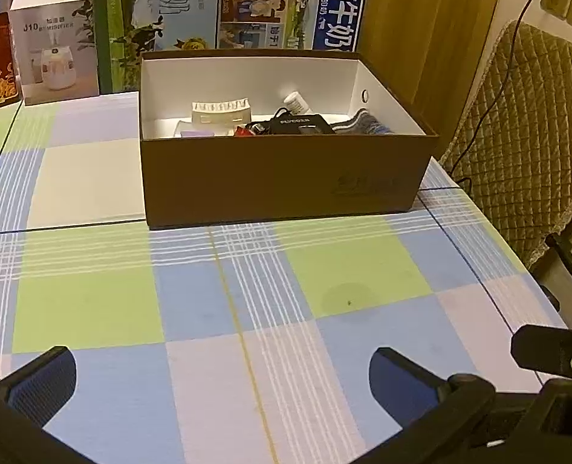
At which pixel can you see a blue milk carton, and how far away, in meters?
(295, 6), 0.751 meters

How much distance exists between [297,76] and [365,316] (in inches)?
15.80

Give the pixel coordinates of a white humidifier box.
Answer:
[57,54]

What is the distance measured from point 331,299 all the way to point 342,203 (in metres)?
0.135

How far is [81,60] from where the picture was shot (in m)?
0.650

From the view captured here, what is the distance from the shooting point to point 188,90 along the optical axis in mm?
646

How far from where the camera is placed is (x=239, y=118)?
63.9 centimetres

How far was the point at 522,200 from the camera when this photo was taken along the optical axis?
3.187 ft

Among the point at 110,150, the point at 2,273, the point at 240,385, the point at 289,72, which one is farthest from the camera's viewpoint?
the point at 289,72

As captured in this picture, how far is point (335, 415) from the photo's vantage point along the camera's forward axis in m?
0.367

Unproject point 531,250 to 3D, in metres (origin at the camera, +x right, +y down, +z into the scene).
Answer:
(0.583, 0.040, 0.952)

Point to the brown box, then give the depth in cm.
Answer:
(283, 173), 49.1 cm

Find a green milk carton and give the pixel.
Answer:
[156,3]

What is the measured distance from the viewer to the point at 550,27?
865mm

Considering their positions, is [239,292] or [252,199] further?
[252,199]

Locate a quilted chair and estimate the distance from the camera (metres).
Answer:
(543, 136), 0.896 metres

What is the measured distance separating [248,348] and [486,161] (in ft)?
2.992

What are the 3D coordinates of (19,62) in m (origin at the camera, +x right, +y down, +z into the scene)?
(-0.422, -0.282, 0.601)

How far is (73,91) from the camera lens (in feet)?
2.236

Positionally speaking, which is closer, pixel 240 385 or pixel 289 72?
pixel 240 385

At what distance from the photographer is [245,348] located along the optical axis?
15.99 inches

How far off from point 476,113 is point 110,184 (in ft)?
3.057

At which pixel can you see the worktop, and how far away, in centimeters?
(90,293), 42.0 centimeters
